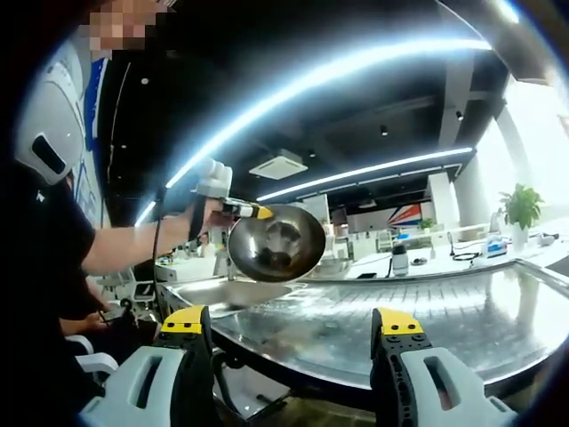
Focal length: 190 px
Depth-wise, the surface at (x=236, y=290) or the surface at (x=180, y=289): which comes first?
Should be the surface at (x=180, y=289).
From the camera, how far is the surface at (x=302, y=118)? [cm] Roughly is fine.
Somewhere near 256cm.
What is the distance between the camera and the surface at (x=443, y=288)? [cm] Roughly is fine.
About 30cm.
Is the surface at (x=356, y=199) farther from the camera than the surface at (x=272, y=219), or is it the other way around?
Probably the surface at (x=356, y=199).
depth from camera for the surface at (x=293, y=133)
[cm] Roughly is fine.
It's 291cm away.
